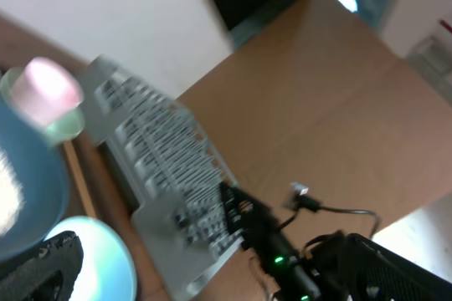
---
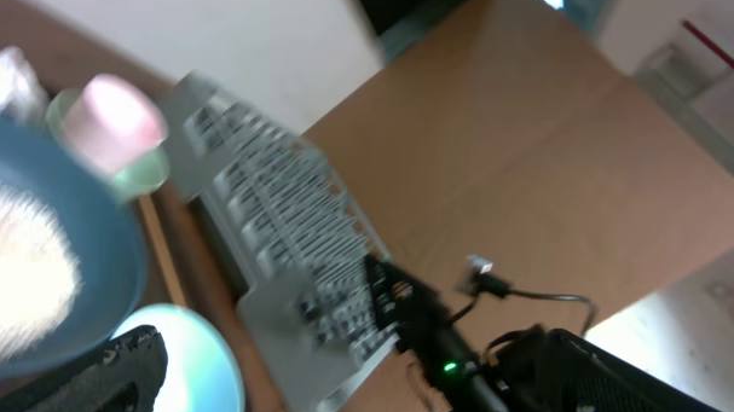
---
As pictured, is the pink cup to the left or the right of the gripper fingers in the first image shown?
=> left
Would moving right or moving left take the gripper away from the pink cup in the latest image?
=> right
